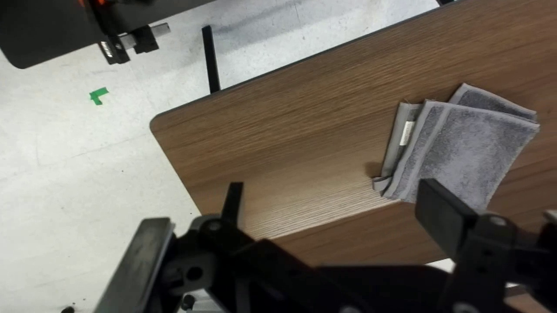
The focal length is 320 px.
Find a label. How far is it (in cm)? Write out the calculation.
Pixel: (409, 125)
Edge pixels: (402, 145), (410, 121)
Apparent span = √((410 − 402)² + (145 − 121)²) = 25 px
True span ≈ 4.0 cm
Distance = focal length × true span ÷ apparent span = 320 × 4.0 ÷ 25 = 51.2 cm
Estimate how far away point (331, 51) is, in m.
0.45
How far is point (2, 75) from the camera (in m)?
1.22
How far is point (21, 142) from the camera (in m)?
1.36
